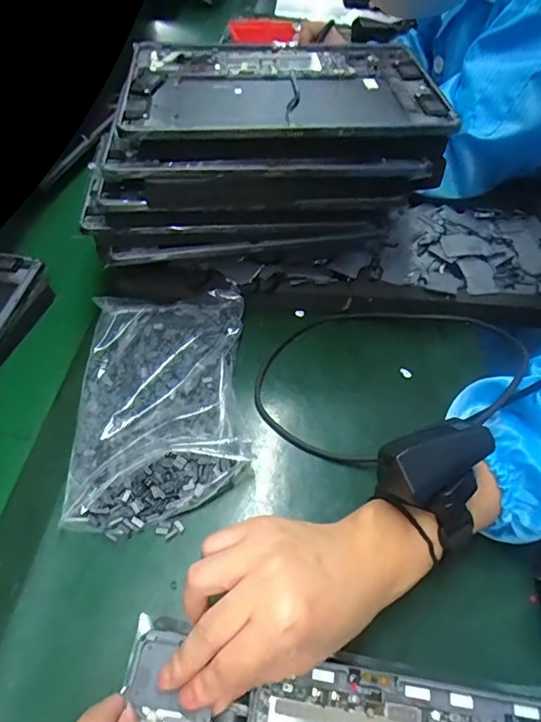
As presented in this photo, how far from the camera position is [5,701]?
27.5 cm

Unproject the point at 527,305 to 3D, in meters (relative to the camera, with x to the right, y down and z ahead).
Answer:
(0.257, -0.055, 0.468)

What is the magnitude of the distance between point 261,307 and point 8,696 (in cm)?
34.9

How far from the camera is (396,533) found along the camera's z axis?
0.935 feet

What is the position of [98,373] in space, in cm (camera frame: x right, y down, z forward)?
(-15.0, 1.1, 41.0)

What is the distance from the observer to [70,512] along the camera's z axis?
343mm

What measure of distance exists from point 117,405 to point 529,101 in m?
0.482

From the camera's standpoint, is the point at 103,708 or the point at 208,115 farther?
the point at 208,115

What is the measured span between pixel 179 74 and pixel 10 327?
0.884ft

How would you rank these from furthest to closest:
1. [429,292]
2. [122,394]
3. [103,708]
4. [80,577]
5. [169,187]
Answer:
[429,292] > [122,394] > [169,187] > [80,577] > [103,708]

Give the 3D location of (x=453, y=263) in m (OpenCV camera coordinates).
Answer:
(0.194, -0.103, 0.498)

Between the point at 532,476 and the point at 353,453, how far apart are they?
13.3 cm

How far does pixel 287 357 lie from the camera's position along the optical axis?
0.445 m

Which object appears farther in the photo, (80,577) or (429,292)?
(429,292)

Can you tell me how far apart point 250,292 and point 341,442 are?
6.72 inches

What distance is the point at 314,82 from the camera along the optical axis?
40.0 centimetres

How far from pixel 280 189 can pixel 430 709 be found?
36.0 cm

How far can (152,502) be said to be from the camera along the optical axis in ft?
1.143

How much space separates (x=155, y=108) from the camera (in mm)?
361

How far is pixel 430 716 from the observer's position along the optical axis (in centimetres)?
26.4

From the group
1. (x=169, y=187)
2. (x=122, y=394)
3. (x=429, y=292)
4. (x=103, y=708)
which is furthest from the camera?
(x=429, y=292)

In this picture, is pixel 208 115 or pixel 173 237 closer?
pixel 208 115

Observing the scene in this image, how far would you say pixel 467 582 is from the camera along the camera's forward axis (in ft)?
1.112
